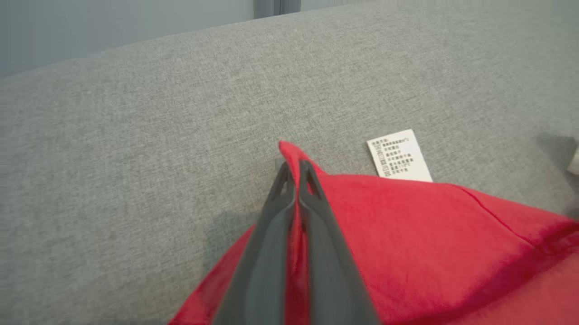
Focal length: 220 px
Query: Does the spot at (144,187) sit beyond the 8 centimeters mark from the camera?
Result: yes
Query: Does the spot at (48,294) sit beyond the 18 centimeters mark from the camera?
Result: no
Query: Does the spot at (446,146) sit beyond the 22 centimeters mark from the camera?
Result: no
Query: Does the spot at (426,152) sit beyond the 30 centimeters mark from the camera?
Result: no
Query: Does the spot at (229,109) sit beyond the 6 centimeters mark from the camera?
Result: yes
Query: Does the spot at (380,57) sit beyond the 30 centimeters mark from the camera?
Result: no
